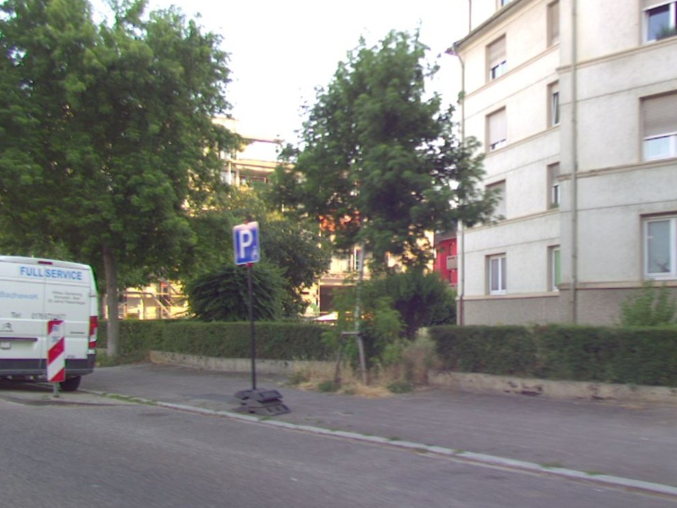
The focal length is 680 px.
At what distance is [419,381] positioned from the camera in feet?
42.1

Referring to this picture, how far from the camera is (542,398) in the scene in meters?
11.0

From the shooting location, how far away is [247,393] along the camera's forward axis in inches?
520

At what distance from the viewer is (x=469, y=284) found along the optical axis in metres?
30.1

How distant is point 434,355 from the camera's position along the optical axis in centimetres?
1436

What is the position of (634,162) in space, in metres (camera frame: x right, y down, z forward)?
(7.74, -2.35, 17.27)

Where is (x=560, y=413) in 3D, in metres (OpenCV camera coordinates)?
(3.25, 2.26, 9.58)

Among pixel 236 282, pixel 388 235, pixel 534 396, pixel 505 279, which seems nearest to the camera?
pixel 534 396

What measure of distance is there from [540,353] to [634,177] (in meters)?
8.02

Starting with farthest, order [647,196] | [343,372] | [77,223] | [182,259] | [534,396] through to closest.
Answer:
1. [182,259]
2. [77,223]
3. [647,196]
4. [343,372]
5. [534,396]

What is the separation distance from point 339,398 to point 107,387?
227 inches

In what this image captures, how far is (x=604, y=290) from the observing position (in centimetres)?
1763

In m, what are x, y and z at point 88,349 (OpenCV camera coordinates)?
(-4.80, 1.83, 13.89)

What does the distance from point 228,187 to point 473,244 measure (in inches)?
475

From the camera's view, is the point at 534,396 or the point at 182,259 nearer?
the point at 534,396

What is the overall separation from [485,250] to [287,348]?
14.9 meters

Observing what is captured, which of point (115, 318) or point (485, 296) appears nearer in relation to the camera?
point (115, 318)

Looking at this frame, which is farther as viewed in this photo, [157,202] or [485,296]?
[485,296]

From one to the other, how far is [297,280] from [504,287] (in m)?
14.5

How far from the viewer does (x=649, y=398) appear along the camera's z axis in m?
9.65

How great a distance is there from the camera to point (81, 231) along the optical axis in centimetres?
1994

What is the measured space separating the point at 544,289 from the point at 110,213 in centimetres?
1509

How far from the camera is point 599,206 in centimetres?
1792
